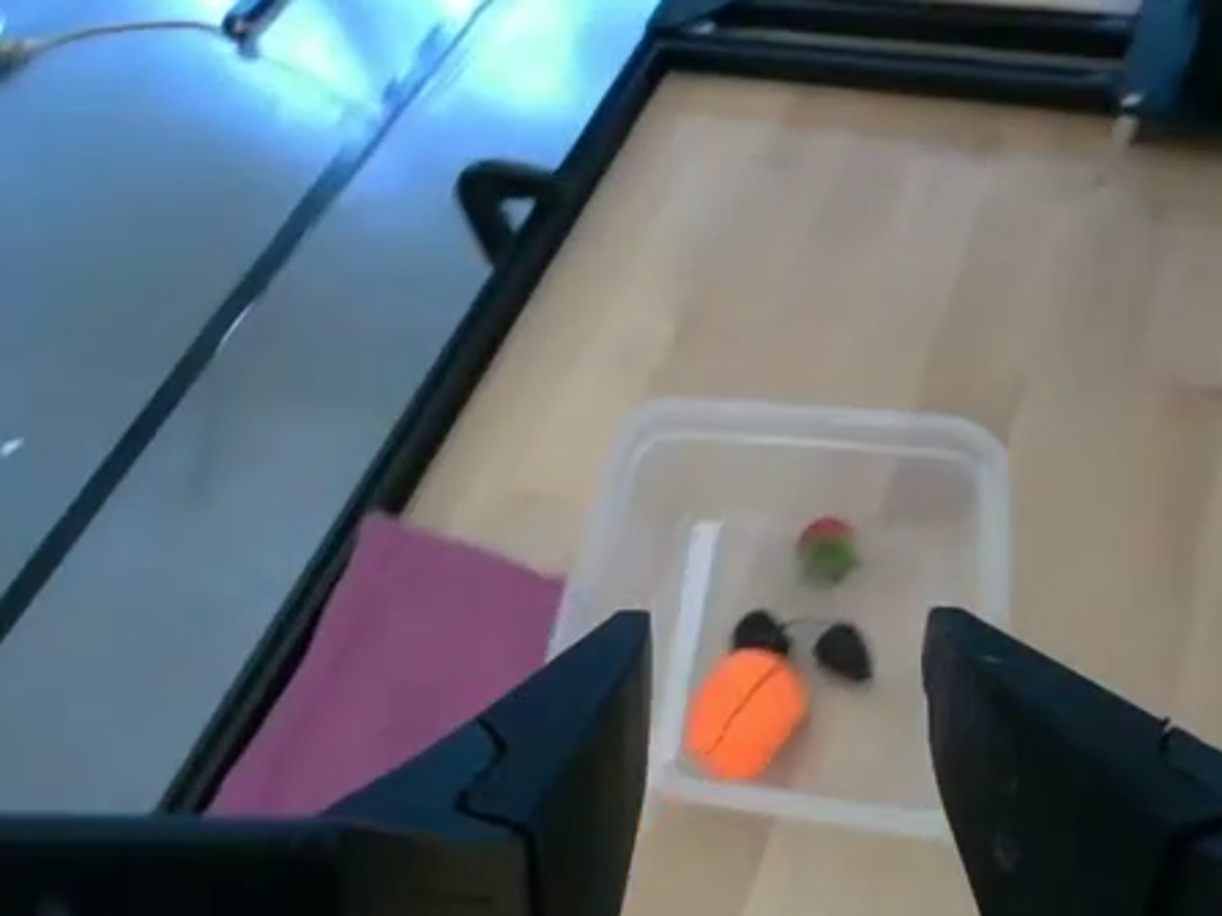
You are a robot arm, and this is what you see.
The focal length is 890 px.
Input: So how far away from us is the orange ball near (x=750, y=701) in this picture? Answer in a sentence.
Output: Looking through the camera, the orange ball near (x=750, y=701) is about 35cm away.
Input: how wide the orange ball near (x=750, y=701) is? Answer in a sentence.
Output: The real-world width of the orange ball near (x=750, y=701) is close to 4cm.
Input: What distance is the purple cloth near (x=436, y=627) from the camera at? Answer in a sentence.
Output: The distance from the camera to the purple cloth near (x=436, y=627) is 42cm.
